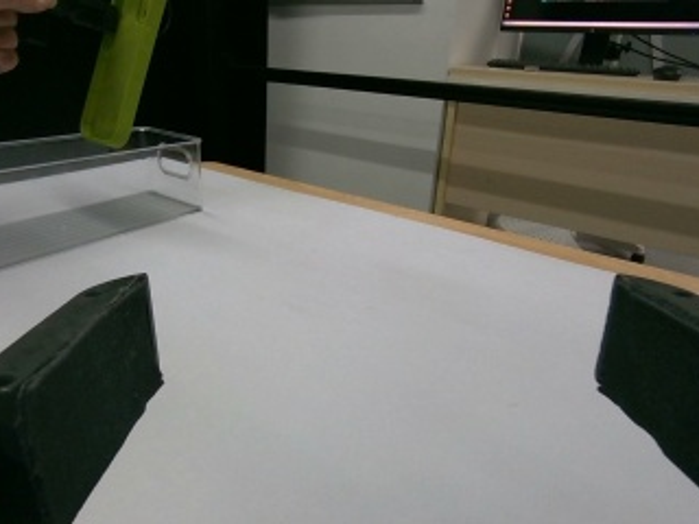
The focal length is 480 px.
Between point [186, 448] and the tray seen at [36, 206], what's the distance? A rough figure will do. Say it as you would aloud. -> twenty-six centimetres
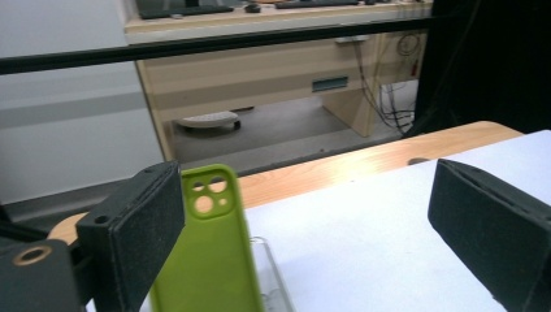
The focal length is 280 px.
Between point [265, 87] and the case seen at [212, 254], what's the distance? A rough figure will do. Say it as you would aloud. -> one hundred twenty-eight centimetres
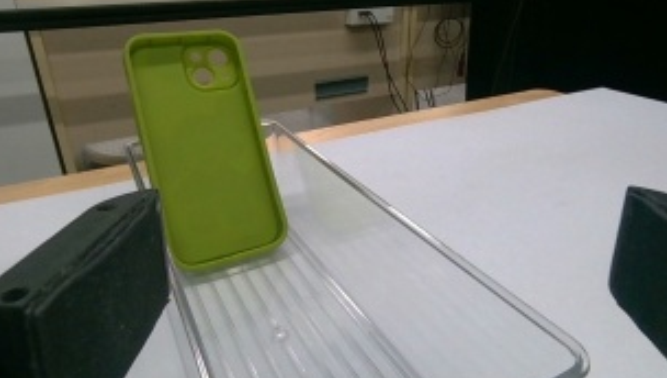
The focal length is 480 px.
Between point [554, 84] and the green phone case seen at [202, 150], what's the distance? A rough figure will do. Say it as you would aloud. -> one hundred fifty-six centimetres
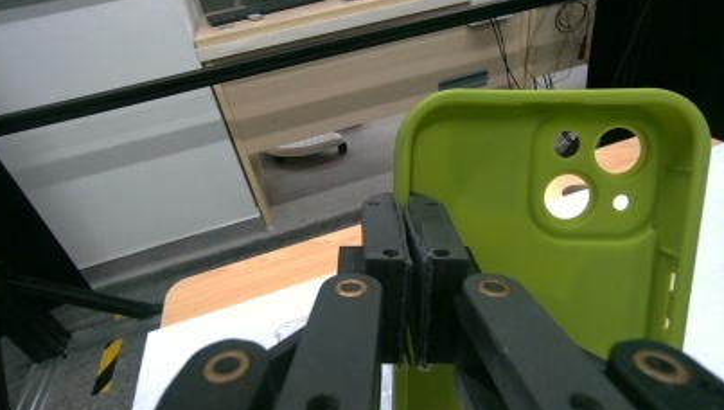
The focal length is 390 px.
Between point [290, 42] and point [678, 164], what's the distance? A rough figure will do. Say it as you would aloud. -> one hundred twenty-eight centimetres
